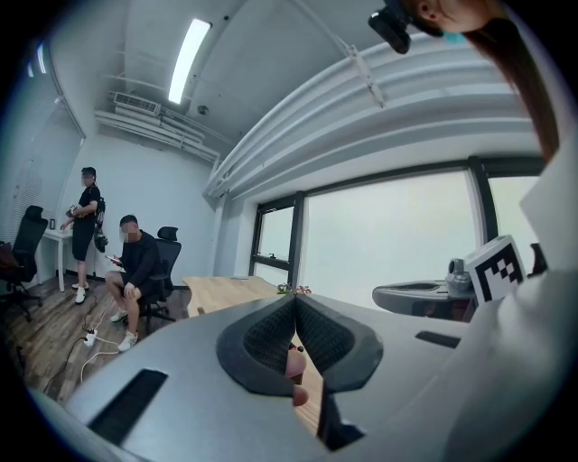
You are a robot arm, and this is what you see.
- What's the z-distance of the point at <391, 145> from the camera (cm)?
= 70.6
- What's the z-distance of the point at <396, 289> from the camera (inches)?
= 6.4
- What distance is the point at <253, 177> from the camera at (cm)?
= 176.2
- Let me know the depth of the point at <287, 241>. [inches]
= 66.3
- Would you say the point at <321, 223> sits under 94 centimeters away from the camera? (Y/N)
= N
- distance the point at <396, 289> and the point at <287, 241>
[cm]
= 153.6
